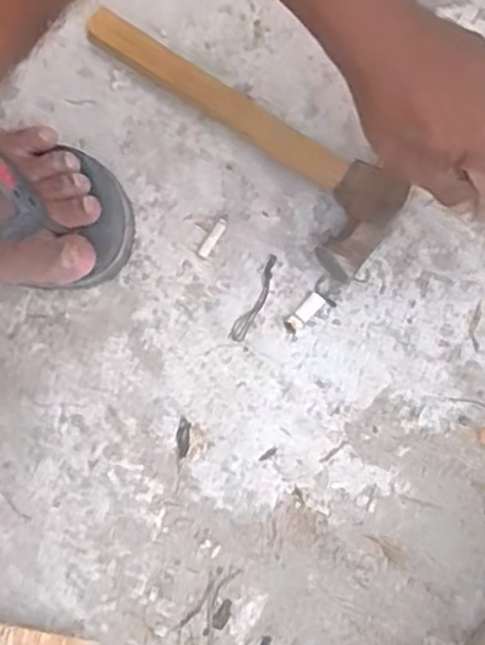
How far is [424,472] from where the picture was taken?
0.49 metres

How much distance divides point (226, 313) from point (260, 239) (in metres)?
0.06

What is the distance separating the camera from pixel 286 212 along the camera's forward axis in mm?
532

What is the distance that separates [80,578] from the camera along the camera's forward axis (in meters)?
0.49

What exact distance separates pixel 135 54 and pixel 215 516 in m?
0.33

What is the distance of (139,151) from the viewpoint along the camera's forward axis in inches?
21.69

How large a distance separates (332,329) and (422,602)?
185 millimetres

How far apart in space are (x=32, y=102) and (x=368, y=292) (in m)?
0.28

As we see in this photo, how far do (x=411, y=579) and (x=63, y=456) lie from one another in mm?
239

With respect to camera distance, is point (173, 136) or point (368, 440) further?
point (173, 136)

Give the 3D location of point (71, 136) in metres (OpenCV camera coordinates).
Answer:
(-0.122, -0.134, 0.555)

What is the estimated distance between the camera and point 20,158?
52.1cm

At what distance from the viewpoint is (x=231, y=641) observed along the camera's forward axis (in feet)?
1.56

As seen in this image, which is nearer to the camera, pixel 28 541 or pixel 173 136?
pixel 28 541

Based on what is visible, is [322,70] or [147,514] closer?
[147,514]

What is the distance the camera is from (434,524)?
1.583 ft

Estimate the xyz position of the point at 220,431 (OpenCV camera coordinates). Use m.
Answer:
(-0.014, 0.072, 0.504)

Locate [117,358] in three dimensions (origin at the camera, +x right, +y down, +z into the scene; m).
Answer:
(-0.084, 0.024, 0.521)

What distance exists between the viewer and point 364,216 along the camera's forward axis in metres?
0.50

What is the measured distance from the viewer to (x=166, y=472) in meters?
0.50

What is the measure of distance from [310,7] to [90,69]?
256 millimetres
